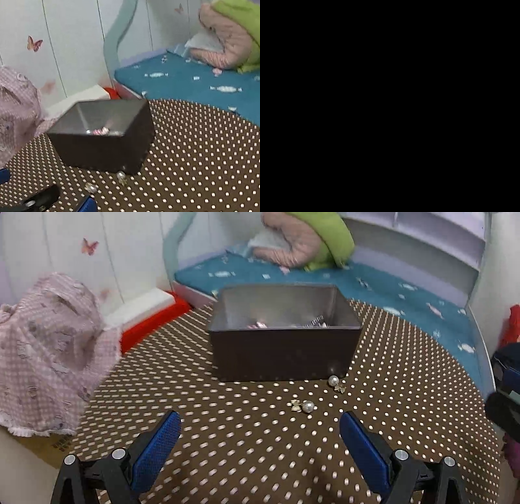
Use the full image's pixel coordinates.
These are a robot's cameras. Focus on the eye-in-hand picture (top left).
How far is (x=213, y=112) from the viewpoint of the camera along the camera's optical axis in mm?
354

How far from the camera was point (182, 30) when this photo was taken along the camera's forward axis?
1.776 metres

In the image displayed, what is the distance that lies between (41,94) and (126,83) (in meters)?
0.680

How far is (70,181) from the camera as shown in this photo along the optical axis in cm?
29.5

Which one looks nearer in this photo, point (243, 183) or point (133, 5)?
point (243, 183)

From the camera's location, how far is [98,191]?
262 mm

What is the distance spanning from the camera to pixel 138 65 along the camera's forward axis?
166.5 cm

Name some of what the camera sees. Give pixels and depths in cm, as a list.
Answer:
- box (102, 150): 26.6 cm

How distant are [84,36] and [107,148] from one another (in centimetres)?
141.4

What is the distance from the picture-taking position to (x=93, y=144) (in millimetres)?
268

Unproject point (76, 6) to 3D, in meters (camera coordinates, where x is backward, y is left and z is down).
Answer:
(-1.384, 0.439, -0.748)

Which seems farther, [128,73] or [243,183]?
[128,73]

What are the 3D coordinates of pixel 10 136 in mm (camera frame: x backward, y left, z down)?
(-935, 637, 122)

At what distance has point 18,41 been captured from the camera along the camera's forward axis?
130.3cm

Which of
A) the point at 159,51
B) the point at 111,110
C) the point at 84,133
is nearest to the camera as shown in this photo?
the point at 84,133

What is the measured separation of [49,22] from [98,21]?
0.375 m

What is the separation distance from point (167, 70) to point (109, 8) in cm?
68.2
